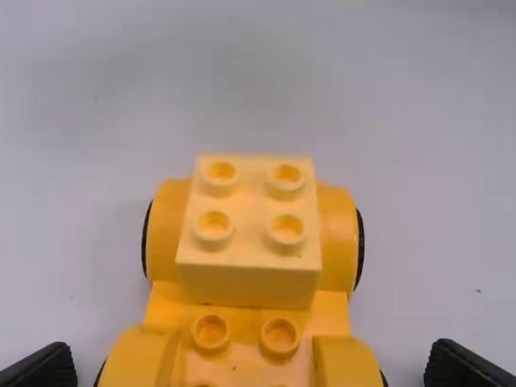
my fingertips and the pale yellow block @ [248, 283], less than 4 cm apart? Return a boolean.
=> True
